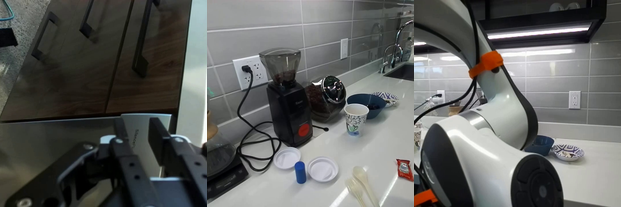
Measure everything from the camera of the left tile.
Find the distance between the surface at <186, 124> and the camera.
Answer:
Approximately 301 mm.
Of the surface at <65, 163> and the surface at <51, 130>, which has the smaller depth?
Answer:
The surface at <65, 163> is closer.
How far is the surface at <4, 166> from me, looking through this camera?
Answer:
Approximately 650 mm.
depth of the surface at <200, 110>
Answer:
The depth is 300 mm.
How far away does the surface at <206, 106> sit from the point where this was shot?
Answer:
Depth: 301 mm.
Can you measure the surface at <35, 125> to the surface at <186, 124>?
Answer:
Best guess: 438 mm.
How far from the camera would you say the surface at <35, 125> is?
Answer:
605 mm from the camera.
